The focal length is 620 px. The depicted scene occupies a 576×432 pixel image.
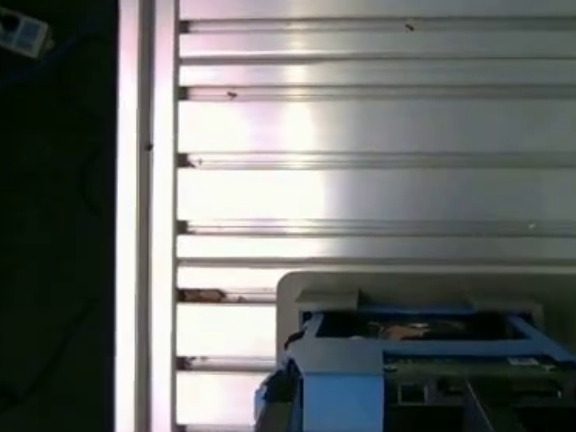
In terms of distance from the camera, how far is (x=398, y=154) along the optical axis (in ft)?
1.16

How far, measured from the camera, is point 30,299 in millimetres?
1283

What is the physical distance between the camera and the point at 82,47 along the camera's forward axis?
4.089 ft

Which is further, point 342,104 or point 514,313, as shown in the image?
point 342,104

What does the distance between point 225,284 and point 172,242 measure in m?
0.04

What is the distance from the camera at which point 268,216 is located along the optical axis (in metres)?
0.37

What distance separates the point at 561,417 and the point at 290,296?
185 mm

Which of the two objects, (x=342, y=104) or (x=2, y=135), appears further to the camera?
(x=2, y=135)

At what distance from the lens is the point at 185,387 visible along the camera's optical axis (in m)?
0.38

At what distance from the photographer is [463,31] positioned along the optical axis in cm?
34.4

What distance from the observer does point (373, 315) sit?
32.0 centimetres

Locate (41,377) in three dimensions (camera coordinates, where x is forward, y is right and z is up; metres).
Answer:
(1.291, -0.487, -0.317)

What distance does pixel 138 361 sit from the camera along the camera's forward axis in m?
0.38

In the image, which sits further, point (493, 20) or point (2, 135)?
point (2, 135)

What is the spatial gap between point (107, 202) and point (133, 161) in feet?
3.02

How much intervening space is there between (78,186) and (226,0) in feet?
3.20

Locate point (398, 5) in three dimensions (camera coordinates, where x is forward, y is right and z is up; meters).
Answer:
(0.349, 0.065, 0.124)

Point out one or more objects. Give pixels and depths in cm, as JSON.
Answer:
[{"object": "disk", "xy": [418, 367], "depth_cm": 21.9}]
